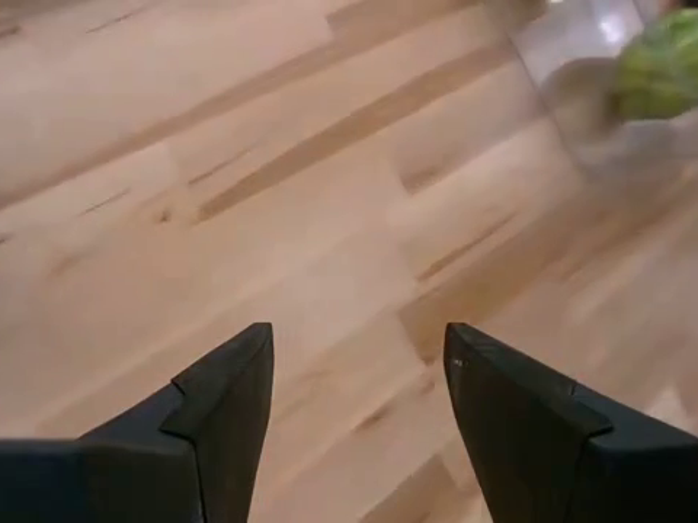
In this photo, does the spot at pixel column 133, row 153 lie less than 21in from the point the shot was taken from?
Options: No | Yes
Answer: Yes
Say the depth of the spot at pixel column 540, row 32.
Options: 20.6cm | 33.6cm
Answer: 33.6cm
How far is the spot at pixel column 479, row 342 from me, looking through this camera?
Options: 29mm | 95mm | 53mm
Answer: 95mm
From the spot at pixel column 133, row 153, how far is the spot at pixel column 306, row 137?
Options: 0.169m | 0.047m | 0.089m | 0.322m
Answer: 0.089m
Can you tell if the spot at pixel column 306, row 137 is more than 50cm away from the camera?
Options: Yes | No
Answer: No
